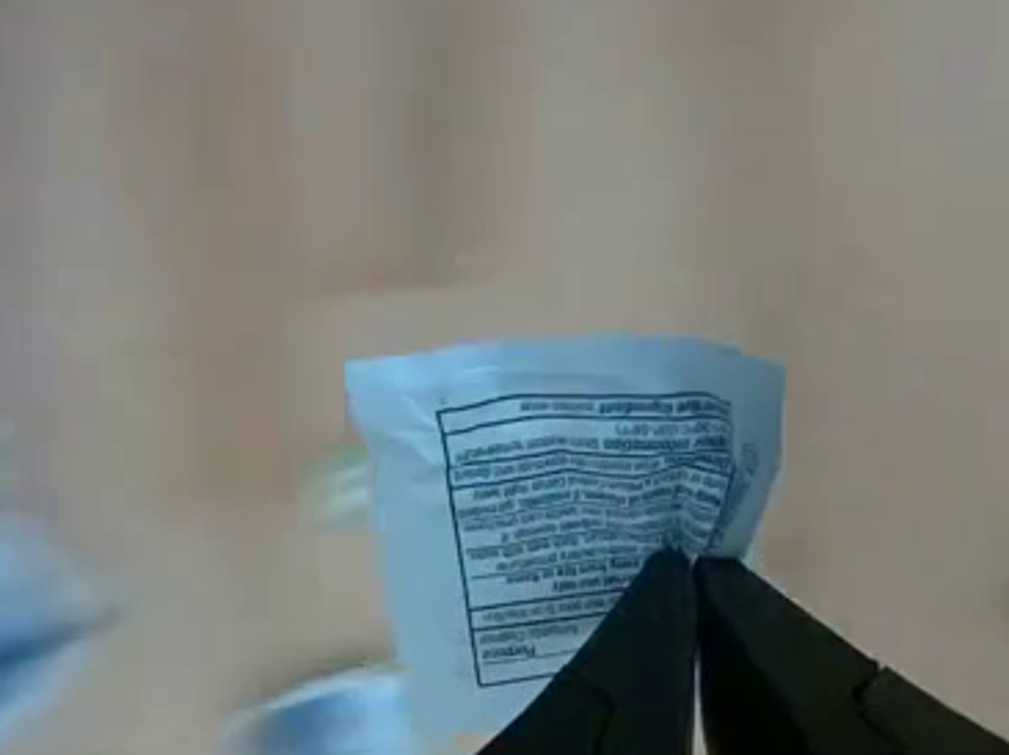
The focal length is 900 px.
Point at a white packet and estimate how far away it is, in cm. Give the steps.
Pixel: (572, 453)
Endpoints: (384, 552), (769, 497)
Size in pixels = √((769 − 384)² + (552 − 497)²) = 389 px
Real size ≈ 4.7 cm
Depth = focal length × real size ÷ size in pixels = 900 × 4.7 ÷ 389 = 10.9 cm
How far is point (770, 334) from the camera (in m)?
0.212
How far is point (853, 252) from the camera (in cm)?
20.9
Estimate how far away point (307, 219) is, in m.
0.219
